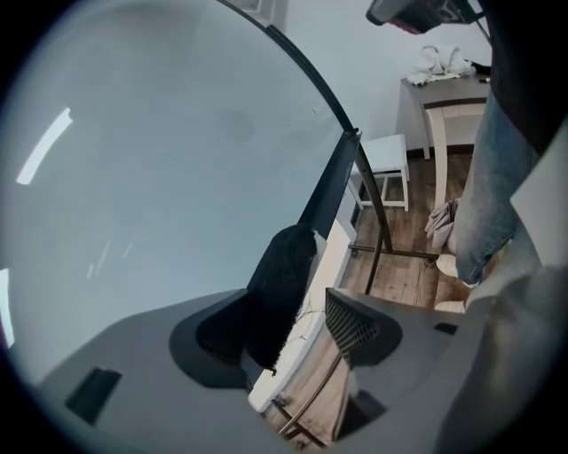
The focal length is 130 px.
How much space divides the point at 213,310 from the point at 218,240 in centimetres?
6.6

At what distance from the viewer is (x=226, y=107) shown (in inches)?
4.38

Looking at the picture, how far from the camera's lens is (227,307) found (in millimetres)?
76

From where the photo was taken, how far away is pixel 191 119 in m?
0.092

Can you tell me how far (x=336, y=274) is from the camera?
2.841 ft

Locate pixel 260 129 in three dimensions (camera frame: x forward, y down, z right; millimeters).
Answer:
(139, -115, -31)

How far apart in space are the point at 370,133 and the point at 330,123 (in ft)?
4.058

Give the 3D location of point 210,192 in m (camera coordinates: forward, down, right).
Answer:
(0.111, -0.030, -0.069)

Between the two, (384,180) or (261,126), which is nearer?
(261,126)

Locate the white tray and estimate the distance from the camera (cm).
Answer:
(327, 262), 80.4 cm

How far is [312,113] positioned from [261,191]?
193 millimetres

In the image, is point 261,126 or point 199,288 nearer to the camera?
point 199,288

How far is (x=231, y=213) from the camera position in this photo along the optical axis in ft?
0.409

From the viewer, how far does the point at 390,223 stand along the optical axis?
0.849m

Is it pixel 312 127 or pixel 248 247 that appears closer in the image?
pixel 248 247

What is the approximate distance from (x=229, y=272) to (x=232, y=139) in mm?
137

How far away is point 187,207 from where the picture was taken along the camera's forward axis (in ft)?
0.326

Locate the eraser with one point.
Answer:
(284, 276)

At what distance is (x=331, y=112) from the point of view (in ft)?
0.799
